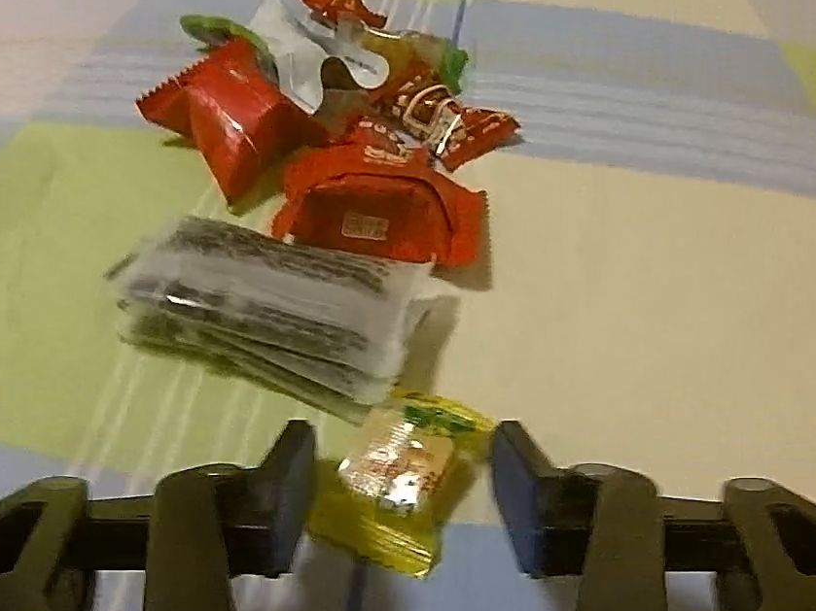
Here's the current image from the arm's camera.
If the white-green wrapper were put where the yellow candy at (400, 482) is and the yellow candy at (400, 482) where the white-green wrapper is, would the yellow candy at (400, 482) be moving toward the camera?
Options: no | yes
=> no
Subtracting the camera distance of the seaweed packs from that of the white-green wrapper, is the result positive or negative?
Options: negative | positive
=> positive
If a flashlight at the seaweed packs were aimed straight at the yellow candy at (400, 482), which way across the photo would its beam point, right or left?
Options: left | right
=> right
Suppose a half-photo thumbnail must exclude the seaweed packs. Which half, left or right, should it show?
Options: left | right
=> right
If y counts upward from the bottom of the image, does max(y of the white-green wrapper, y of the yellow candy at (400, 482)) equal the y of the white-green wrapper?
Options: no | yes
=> yes
